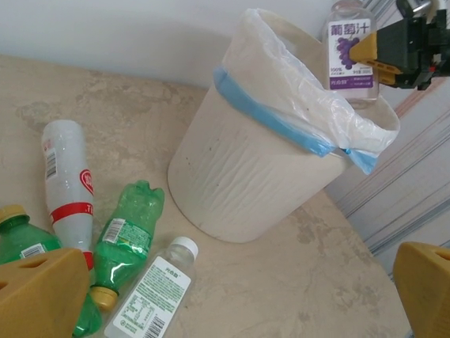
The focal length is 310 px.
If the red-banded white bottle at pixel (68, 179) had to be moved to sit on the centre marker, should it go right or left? right
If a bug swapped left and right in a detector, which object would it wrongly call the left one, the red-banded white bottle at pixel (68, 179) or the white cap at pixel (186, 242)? the white cap
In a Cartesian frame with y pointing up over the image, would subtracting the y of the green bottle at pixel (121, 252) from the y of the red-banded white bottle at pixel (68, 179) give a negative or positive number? positive
